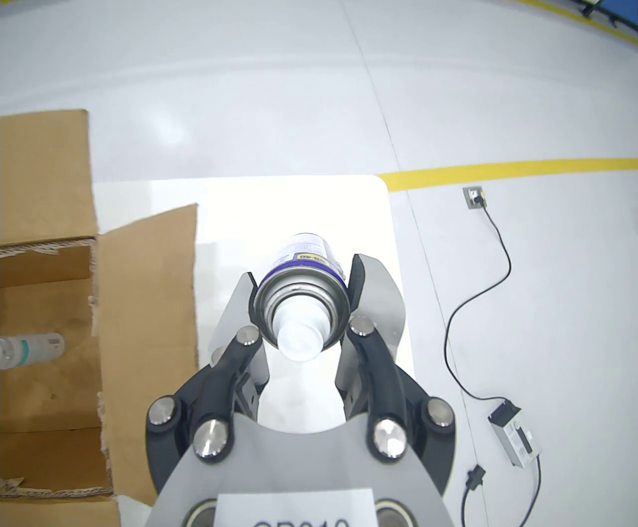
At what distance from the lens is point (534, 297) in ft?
3.658

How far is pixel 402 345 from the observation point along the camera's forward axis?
40.6cm

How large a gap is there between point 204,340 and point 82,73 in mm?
1518

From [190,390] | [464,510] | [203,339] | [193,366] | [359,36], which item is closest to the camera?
[190,390]

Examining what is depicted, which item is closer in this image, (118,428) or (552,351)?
(118,428)

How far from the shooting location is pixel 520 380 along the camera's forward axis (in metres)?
1.011

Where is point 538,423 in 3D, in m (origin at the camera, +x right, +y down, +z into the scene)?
(1.012, 0.751, 0.979)

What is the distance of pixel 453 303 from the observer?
1034mm

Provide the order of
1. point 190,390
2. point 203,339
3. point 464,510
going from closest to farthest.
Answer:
1. point 190,390
2. point 203,339
3. point 464,510

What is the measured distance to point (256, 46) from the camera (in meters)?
1.190

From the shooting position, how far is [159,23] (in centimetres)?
114.3

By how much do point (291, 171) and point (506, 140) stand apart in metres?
1.291

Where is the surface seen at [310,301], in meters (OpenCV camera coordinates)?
(-0.001, 0.018, 0.094)

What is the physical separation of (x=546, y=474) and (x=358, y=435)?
166.1 centimetres

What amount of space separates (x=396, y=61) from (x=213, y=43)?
992mm

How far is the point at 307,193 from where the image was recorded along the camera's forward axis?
0.429m

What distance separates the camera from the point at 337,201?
436 mm

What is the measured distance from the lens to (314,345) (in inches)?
3.38

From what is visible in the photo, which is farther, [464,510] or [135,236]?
[464,510]

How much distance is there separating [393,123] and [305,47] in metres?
0.625

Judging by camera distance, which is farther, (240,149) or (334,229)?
(240,149)

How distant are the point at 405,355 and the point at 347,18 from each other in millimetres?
1816

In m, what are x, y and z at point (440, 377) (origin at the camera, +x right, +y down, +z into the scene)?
(0.519, 0.492, 0.953)
